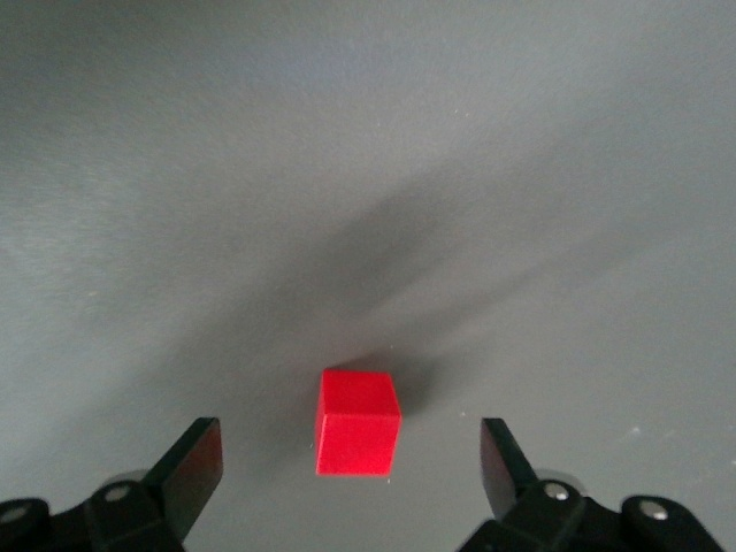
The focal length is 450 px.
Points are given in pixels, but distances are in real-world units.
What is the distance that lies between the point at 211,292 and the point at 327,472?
0.10 metres

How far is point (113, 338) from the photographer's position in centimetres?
20.3

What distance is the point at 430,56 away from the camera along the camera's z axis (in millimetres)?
177

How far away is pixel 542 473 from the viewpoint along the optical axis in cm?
26.9

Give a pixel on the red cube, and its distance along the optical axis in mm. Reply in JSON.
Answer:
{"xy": [358, 422], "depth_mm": 195}

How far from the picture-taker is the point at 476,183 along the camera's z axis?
20.1cm

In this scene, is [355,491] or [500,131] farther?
[355,491]

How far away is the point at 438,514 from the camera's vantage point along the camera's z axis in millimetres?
270

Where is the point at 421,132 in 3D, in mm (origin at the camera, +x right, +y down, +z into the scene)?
(21, -62, 189)

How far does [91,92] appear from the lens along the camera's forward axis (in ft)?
0.55

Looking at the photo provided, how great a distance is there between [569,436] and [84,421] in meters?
0.26

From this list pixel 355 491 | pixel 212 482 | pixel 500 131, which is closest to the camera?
pixel 212 482

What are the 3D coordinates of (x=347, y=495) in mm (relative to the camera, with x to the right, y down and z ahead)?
(-13, 125, 254)

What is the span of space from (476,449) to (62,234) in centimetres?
23.3

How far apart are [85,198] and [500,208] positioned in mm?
178

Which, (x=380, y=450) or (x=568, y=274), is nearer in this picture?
(x=380, y=450)

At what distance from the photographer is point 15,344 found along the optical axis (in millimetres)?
197

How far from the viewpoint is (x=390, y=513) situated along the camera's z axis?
0.866 feet
